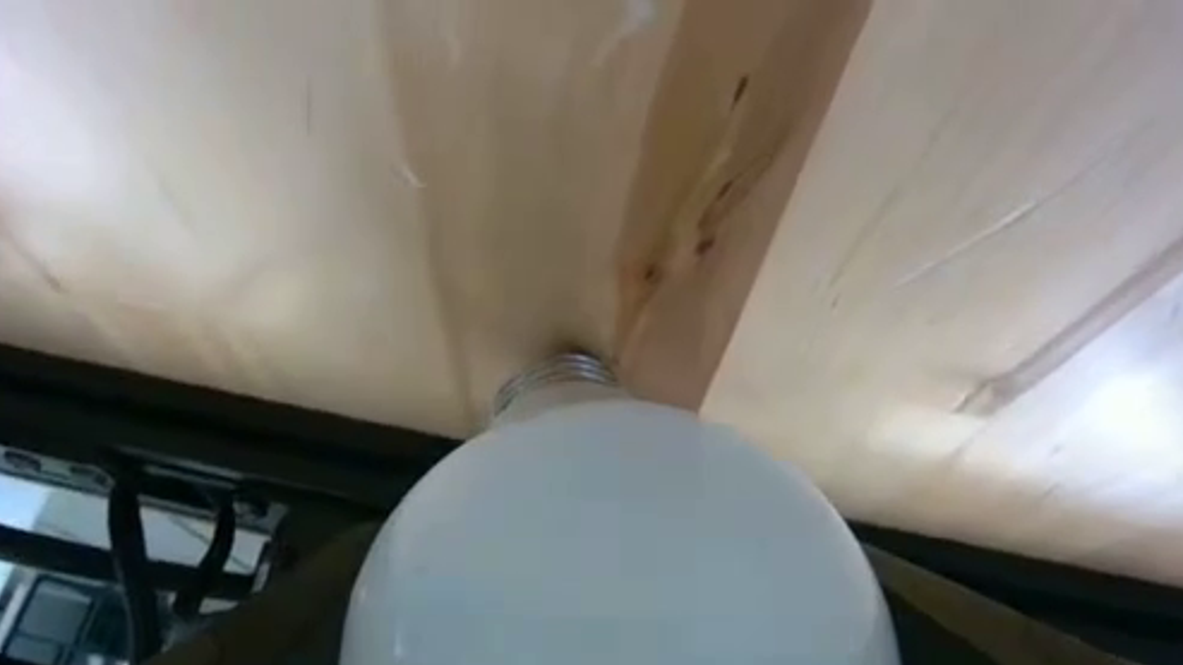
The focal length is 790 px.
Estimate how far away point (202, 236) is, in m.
0.137
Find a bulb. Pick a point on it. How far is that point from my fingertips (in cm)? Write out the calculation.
Where the fingertips would meet: pixel (615, 562), depth ~ 10.9 cm
Bulb: pixel (620, 663), depth ~ 7.1 cm
Ahead = object depth - fingertip depth = 7.1 - 10.9 = -3.8 cm
Right of the fingertips ~ -0.3 cm
Down from the fingertips ~ 0.3 cm
Distance = sqrt(ahead**2 + right**2 + down**2) = sqrt((-3.8)**2 + (-0.3)**2 + 0.3**2) = 3.8 cm
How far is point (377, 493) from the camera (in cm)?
18.5
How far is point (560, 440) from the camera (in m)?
0.080
